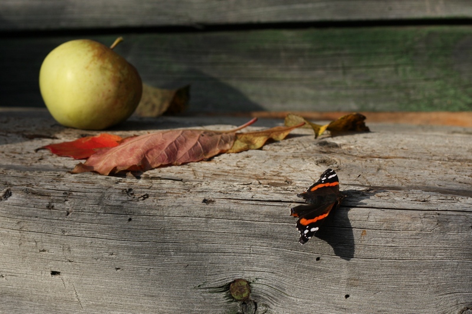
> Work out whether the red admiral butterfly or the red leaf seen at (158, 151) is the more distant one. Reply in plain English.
The red leaf is more distant.
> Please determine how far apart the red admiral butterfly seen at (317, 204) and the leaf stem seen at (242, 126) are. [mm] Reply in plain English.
About 116 millimeters apart.
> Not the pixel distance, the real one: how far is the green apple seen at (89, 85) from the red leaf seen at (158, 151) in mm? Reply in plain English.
Roughly 90 millimeters.
